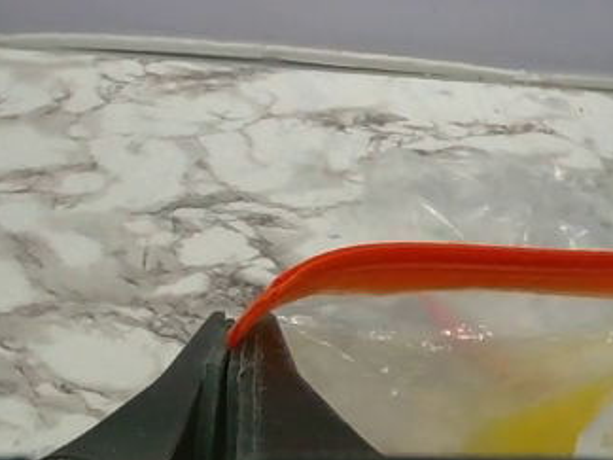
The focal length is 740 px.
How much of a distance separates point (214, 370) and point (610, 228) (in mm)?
576

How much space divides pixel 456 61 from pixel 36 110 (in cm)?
42.6

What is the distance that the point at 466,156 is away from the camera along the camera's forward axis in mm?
665

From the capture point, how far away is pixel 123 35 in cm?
74.4

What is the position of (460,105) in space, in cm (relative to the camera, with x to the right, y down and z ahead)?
(14.8, -12.0, 72.1)

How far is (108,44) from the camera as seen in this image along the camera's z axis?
73.1cm

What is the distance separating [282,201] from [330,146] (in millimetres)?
85

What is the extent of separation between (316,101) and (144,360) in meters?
0.326

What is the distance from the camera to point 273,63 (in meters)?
0.743

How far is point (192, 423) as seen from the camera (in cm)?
8.8

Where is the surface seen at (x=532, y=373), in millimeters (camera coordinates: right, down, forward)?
(60, 38, 200)

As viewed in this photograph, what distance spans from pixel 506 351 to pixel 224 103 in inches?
20.37

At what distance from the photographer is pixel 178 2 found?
72.8cm

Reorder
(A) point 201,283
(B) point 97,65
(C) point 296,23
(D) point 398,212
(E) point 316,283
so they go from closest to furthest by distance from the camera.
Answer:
(E) point 316,283 < (A) point 201,283 < (D) point 398,212 < (B) point 97,65 < (C) point 296,23

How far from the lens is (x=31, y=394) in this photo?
17.44 inches

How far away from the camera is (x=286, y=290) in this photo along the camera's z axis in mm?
140

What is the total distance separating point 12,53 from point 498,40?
486mm

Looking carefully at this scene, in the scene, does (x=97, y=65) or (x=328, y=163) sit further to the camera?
(x=97, y=65)

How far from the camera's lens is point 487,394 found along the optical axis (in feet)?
0.652

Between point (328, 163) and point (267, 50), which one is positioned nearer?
point (328, 163)

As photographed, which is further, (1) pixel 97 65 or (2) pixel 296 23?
(2) pixel 296 23

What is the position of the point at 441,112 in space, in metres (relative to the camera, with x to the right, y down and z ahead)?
(0.127, -0.111, 0.709)

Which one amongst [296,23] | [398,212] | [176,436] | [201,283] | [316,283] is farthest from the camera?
[296,23]
